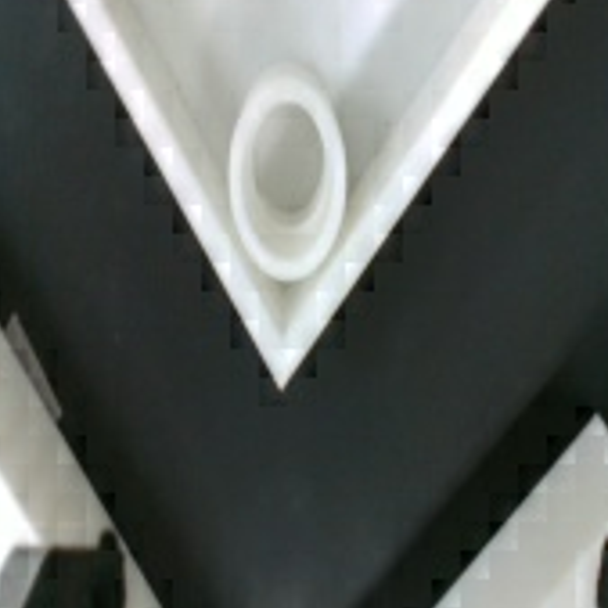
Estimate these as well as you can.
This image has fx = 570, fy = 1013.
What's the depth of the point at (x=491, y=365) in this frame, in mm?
198
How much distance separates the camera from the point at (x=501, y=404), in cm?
20.1
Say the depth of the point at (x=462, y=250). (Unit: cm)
19.0
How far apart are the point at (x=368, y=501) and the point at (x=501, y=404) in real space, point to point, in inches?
2.0
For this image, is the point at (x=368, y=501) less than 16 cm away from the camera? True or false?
false
